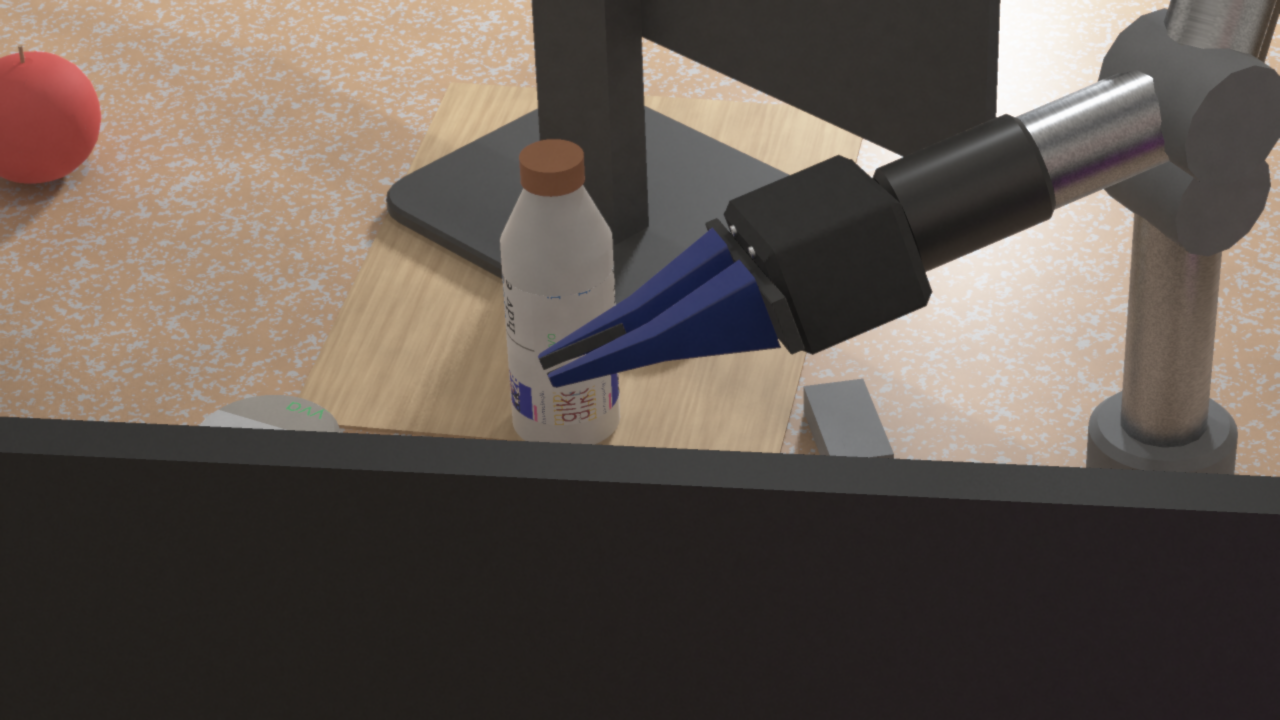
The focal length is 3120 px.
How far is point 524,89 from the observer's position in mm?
1798

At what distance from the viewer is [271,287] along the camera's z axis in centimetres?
163.8

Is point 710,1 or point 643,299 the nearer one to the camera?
point 643,299

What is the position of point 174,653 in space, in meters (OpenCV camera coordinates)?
(-0.161, 0.101, 1.079)

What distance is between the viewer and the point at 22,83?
1692mm

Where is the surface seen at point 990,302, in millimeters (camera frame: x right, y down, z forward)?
(180, -30, 1604)

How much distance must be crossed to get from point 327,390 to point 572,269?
173mm

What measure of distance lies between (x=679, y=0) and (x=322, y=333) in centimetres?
25.1

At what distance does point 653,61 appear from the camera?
182.4 cm

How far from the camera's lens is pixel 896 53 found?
4.780 ft

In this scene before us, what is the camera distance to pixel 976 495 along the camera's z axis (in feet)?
3.28

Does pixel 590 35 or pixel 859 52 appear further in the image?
pixel 590 35

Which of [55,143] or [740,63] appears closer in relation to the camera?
[740,63]

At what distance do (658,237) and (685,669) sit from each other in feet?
2.01

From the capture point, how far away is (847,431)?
1.49 m

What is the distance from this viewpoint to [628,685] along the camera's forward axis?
1.06 meters

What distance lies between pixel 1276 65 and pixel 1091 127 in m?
0.60

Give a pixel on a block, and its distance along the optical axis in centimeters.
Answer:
(845, 420), 149.7 centimeters
